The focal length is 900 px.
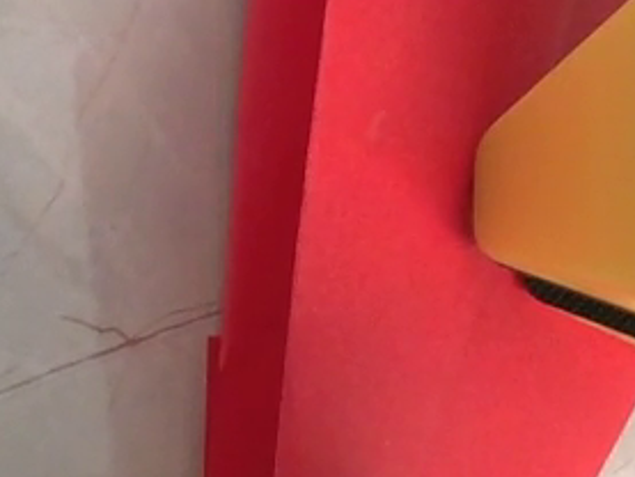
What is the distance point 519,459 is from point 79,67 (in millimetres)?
82

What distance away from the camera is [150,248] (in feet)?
0.329

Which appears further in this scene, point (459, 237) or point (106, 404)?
point (459, 237)

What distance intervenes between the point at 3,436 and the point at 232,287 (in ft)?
0.096

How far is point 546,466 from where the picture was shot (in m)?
0.135

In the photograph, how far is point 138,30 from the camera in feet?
0.333

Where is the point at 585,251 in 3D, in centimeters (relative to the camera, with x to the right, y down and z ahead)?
(2.7, 0.1, 9.0)

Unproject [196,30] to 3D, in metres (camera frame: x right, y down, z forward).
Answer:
(-0.014, -0.023, 0.106)

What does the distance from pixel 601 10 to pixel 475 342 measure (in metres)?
0.068

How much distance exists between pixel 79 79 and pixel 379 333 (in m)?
0.046

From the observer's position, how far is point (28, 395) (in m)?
0.091

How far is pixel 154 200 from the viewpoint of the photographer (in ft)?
0.331

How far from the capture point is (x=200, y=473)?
0.334 ft

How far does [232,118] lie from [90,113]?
0.68 inches

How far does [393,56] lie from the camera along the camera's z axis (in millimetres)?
113

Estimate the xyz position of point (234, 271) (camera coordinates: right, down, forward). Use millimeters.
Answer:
(-9, 4, 105)

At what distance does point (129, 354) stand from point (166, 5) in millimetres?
39

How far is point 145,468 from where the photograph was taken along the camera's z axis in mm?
98

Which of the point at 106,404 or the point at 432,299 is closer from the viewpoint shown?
the point at 106,404

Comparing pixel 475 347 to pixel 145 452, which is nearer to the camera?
pixel 145 452

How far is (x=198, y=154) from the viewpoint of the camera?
10.5 centimetres
